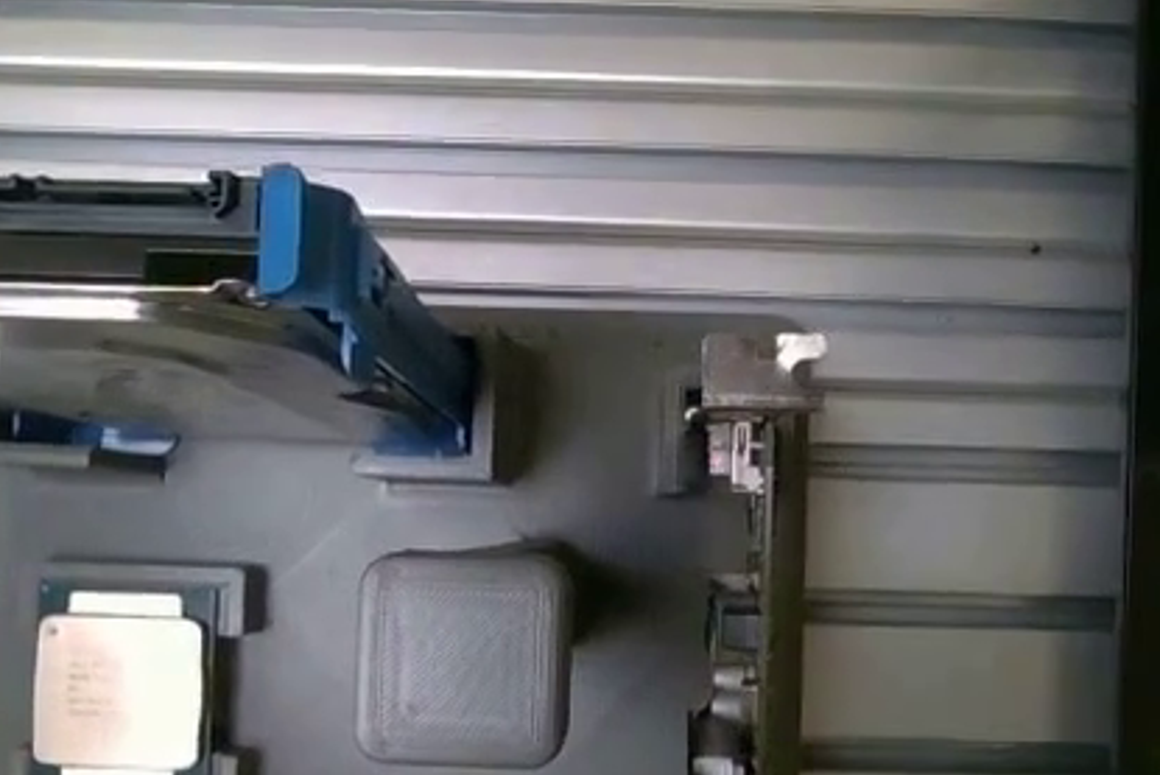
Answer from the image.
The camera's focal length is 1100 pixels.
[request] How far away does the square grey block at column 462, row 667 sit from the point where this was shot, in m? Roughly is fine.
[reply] 0.15
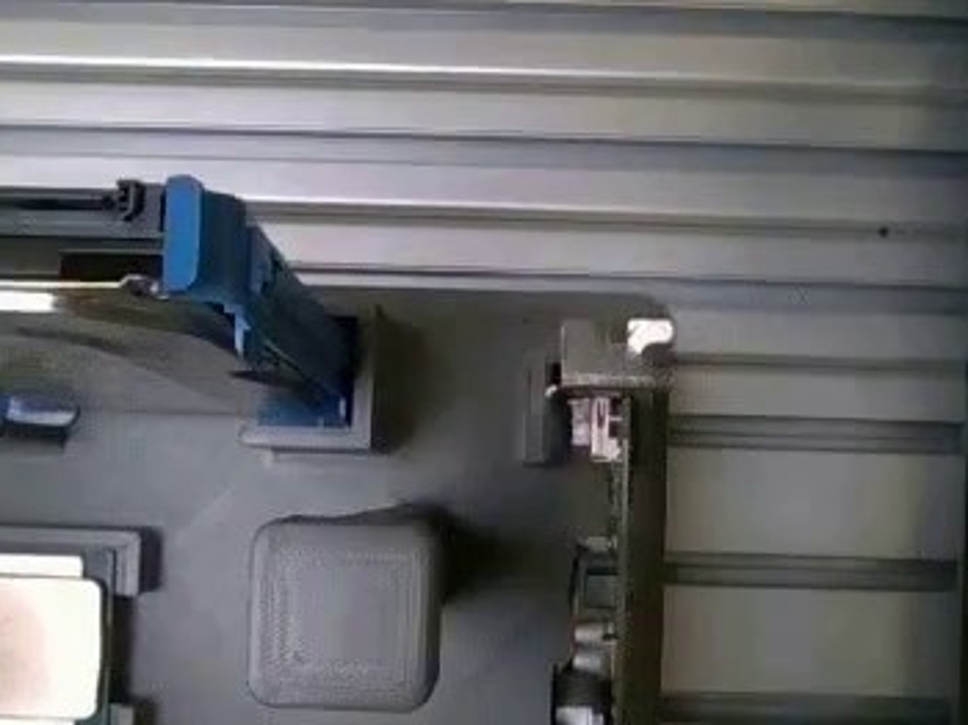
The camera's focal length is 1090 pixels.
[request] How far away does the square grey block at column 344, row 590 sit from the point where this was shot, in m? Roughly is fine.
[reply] 0.17
